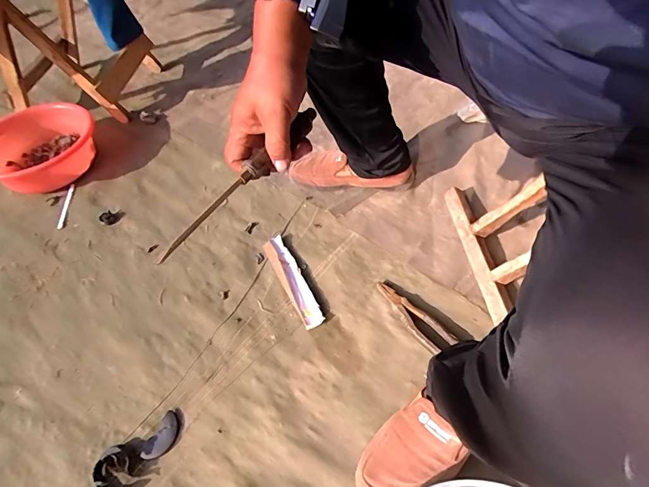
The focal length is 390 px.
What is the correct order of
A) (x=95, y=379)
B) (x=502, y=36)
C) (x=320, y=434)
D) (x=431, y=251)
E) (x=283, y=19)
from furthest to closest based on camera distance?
(x=431, y=251), (x=95, y=379), (x=320, y=434), (x=283, y=19), (x=502, y=36)

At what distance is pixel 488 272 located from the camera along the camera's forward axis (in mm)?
644

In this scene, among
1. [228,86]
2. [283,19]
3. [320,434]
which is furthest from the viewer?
[228,86]

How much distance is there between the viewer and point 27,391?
2.007ft

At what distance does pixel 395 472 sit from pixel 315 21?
51.5cm

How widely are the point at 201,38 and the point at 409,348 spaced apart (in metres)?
1.17

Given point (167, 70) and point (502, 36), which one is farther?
point (167, 70)

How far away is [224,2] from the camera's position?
143.5 cm

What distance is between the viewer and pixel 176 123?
100.9 cm

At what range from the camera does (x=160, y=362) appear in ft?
2.07

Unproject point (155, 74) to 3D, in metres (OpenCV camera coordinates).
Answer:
(-0.469, -0.468, 1.092)

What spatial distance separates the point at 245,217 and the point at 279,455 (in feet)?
1.46

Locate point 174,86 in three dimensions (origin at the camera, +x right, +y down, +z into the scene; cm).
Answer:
(-41.5, -43.5, 109.3)

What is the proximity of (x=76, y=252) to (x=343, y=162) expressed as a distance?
1.852 ft

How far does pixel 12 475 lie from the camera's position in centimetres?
54.3

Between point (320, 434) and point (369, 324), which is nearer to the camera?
point (320, 434)

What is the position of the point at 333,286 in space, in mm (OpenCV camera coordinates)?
(15, 76, 689)

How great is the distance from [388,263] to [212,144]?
535mm

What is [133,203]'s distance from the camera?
0.86m

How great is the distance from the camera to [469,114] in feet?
3.01

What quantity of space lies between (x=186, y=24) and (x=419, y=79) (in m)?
0.79

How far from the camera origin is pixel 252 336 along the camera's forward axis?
642 mm
